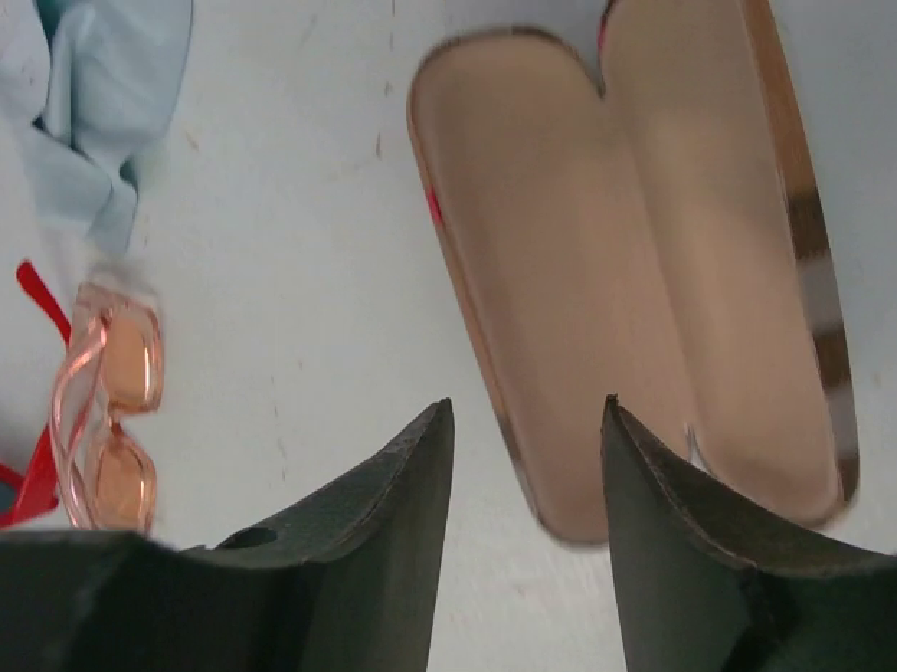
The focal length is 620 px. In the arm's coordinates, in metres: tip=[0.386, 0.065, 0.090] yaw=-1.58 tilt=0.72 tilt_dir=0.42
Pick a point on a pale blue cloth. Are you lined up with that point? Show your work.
Pale blue cloth: pixel (101, 49)
Spot straight below the gripper: (576, 367)
Error right in the image ≈ -0.199 m
Error up in the image ≈ 0.106 m
Image right, in the arm's axes = (cos(yaw), sin(yaw)) = (cos(-1.58), sin(-1.58)) = (-0.009, -1.000)
Image up, in the arm's axes = (-sin(yaw), cos(yaw)) = (1.000, -0.009)
Move = error right × image right + error up × image up = -0.199 × (-0.009, -1.000) + 0.106 × (1.000, -0.009) = (0.108, 0.198) m
New position = tip + move = (0.386, 0.065) + (0.108, 0.198) = (0.494, 0.263) m
Length of the move = √(0.108² + 0.198²) = 0.226 m
Lined up (within 0.02 m)? 0.226 ≥ 0.02, so no
